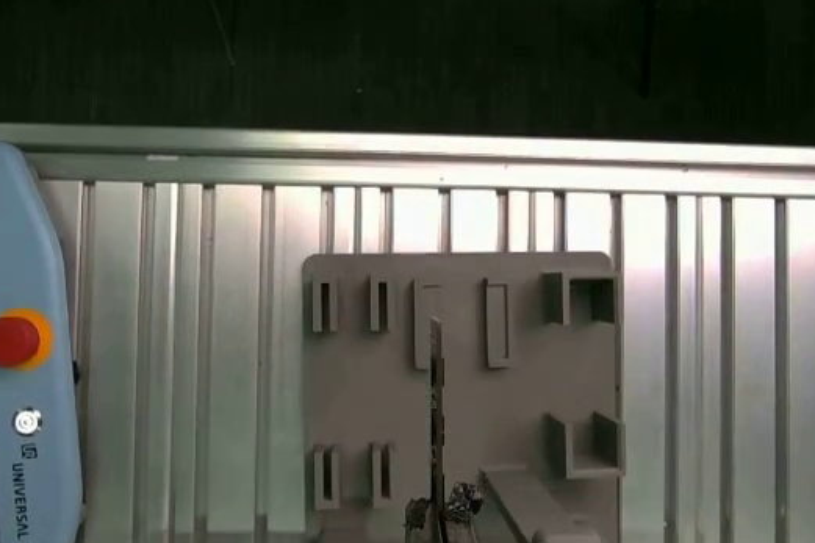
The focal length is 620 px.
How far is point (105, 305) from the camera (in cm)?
40.4
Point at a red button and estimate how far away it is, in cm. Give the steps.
Position in the image: (10, 340)
Endpoints: (10, 316), (10, 366)
Span in the image = 366 − 316 = 50 px
Real span ≈ 2.9 cm
Depth = focal length × real span / span in the image = 620 × 2.9 / 50 = 36.0 cm
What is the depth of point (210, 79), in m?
1.200
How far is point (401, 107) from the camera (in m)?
1.213
